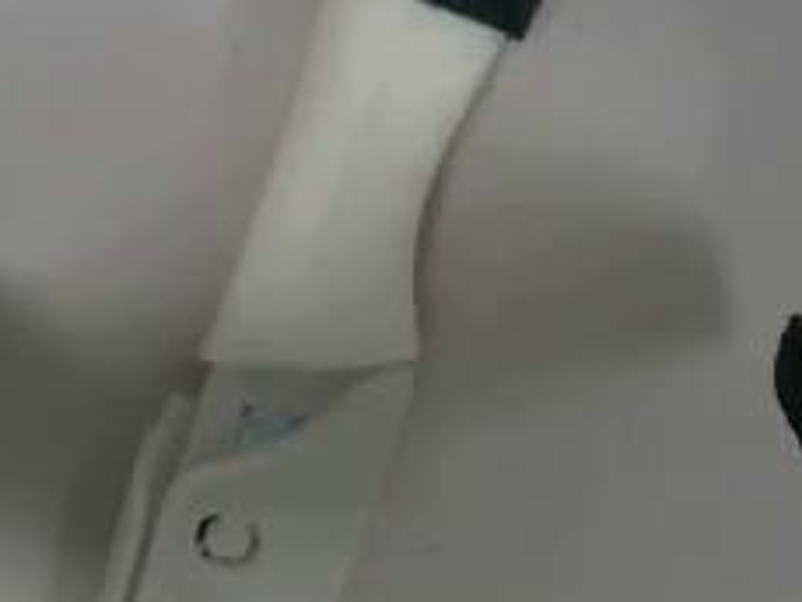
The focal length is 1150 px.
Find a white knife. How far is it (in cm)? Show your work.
Location: (260, 463)
Edge pixels: (219, 316), (406, 384)
Span in pixels = √((406 - 219)² + (384 - 316)²) = 199 px
Real span ≈ 2.4 cm
Distance from the camera = focal length · real span / span in pixels = 1150 · 2.4 / 199 = 13.9 cm
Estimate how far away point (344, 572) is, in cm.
14.5
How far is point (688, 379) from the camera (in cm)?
14.6
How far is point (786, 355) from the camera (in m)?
0.125
